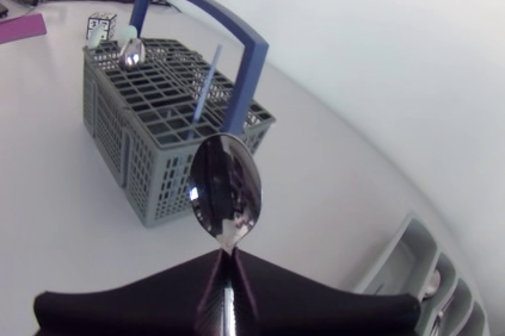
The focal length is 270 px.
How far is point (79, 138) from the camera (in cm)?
33.3
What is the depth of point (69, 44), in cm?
50.3
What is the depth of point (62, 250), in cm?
23.1
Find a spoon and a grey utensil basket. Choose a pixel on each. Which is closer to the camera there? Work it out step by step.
Spoon: at (225, 180), depth ≈ 9.9 cm
Grey utensil basket: at (140, 101), depth ≈ 24.2 cm
Comparison: 9.9 < 24.2
Closer to the camera: spoon
